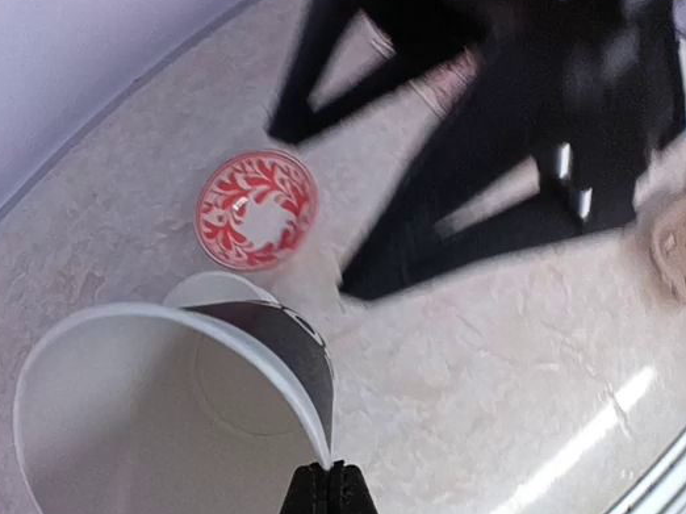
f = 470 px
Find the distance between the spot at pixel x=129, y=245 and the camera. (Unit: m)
Approximately 0.476 m
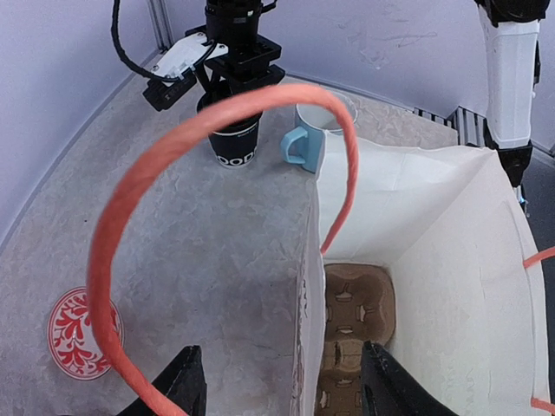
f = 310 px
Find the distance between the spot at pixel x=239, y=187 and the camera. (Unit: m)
Approximately 0.457 m
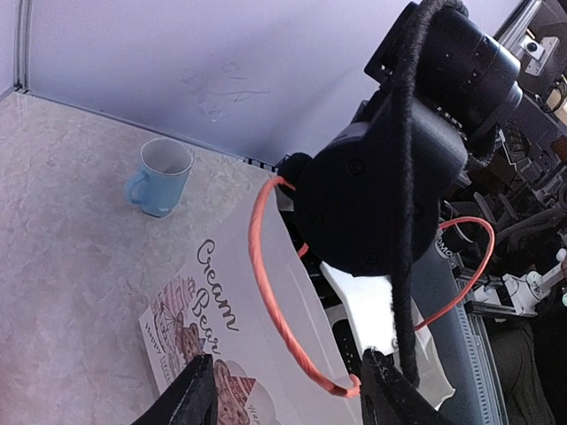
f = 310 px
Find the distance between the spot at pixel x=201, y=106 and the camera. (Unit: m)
Approximately 0.673 m
